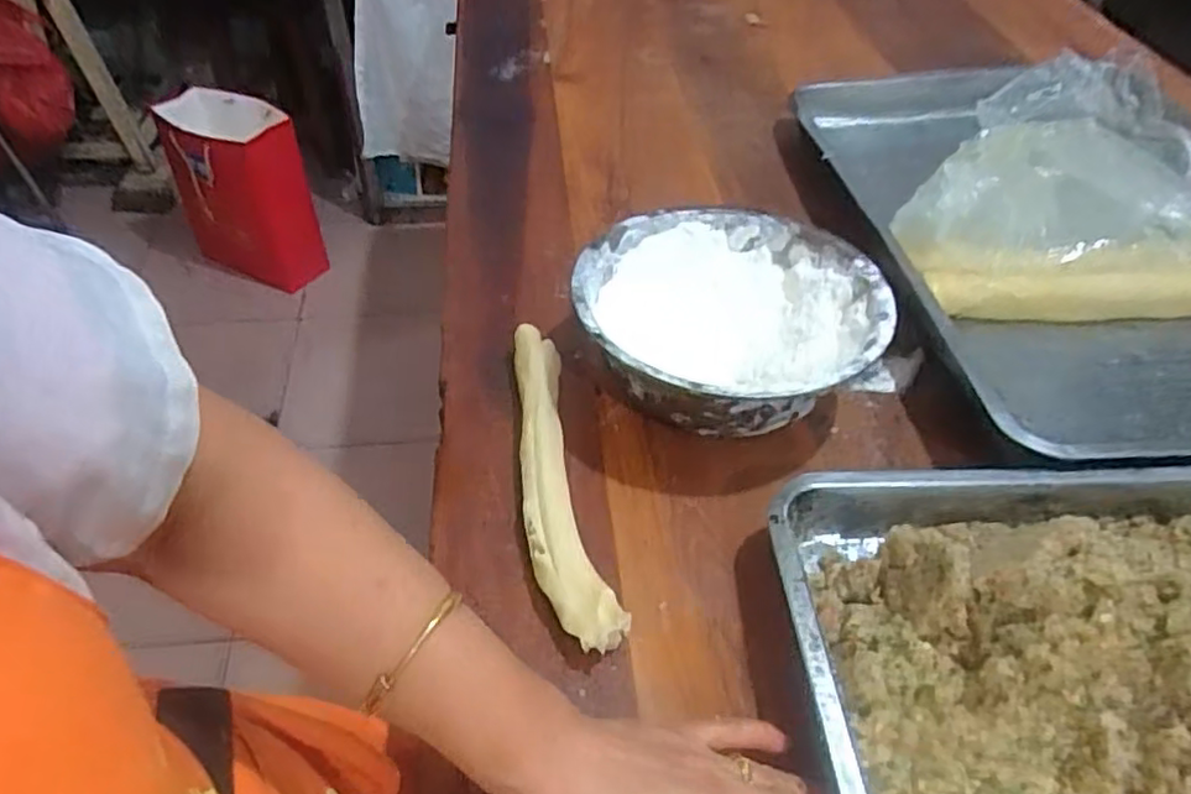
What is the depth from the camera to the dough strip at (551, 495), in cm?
52.4
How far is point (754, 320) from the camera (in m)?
0.54
